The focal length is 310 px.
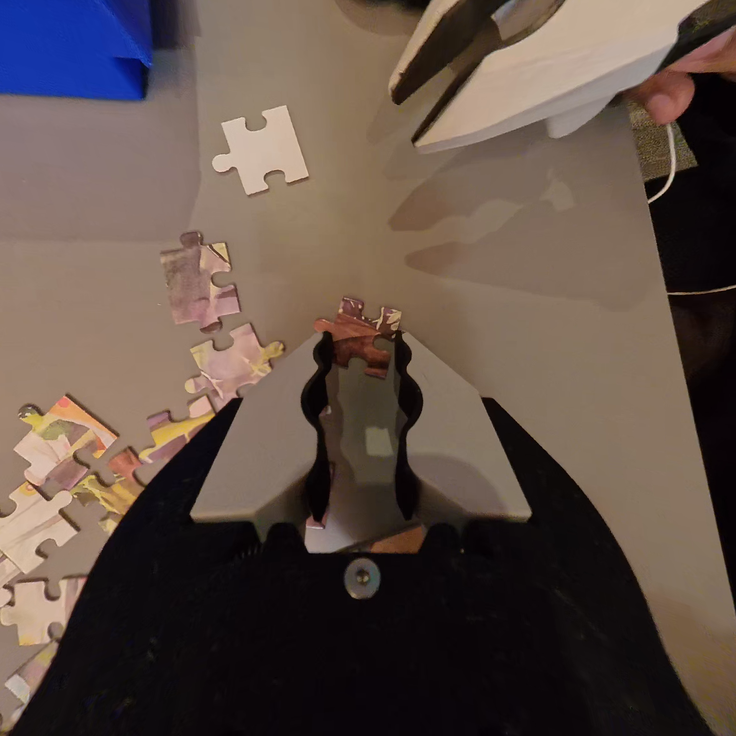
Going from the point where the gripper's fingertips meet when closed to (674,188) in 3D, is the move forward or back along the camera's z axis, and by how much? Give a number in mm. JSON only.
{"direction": "forward", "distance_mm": 61}

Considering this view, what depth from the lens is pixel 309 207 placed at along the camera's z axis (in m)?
0.15

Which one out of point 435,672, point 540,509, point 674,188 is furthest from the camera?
point 674,188

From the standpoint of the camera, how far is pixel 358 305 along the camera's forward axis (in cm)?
15.5

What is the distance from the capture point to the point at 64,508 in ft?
0.49

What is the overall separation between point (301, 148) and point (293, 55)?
4.3cm

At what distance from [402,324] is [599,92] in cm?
10.1

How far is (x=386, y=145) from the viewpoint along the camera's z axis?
152 millimetres

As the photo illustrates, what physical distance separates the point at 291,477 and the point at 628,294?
0.636 feet

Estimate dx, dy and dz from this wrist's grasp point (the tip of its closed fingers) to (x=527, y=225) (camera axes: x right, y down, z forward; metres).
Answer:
(0.082, -0.059, 0.007)

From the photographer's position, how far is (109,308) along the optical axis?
5.74 inches

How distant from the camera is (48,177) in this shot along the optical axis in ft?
0.46

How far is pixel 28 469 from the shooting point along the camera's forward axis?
0.479 ft

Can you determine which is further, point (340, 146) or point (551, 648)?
point (340, 146)

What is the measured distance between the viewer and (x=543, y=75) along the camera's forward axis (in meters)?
0.08

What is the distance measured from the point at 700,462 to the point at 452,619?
8.42 inches

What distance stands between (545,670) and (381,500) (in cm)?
12.3

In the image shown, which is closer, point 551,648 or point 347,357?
point 551,648

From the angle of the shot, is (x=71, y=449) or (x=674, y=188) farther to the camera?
(x=674, y=188)

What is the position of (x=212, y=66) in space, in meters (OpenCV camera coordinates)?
(-0.073, -0.141, 0.144)

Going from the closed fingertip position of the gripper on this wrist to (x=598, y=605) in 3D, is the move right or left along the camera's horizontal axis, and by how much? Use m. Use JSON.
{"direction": "right", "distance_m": 0.038}

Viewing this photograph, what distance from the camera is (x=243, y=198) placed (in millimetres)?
148

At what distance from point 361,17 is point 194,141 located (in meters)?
0.10

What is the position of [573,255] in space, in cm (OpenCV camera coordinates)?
(10.8, -5.9, 16.2)

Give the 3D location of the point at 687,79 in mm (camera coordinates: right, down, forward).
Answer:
(124, -112, 119)

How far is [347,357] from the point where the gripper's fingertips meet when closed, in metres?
0.01

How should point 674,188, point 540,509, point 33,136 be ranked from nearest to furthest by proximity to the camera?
point 540,509, point 33,136, point 674,188
